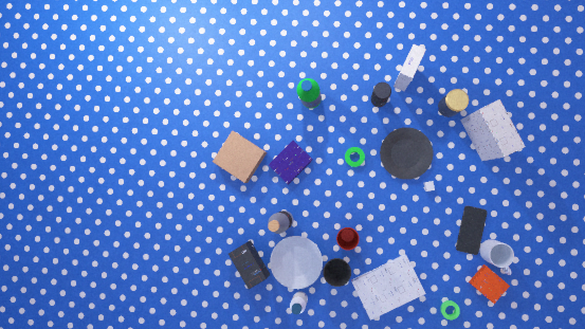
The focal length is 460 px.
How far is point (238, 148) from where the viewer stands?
1.46 m

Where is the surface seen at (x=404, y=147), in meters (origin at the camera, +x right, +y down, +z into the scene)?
(0.356, -0.053, 1.449)

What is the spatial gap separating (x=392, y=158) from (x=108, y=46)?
3.359ft

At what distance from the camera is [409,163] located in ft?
4.74

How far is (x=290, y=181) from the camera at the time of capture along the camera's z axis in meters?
1.46

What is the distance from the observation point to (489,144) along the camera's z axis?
1.29m

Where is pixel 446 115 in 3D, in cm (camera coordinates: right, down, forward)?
(48.1, -15.1, 141.9)

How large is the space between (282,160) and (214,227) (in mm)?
318

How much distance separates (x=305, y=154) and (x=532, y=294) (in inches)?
32.18

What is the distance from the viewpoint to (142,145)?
1.55m

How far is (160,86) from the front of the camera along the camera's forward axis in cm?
155.1

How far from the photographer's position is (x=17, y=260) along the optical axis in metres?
1.58

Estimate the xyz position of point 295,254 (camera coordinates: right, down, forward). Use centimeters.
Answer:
(1.1, 28.7, 147.1)

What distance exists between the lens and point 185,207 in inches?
59.93

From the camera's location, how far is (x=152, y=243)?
5.016 feet

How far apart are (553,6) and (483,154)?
1.729ft
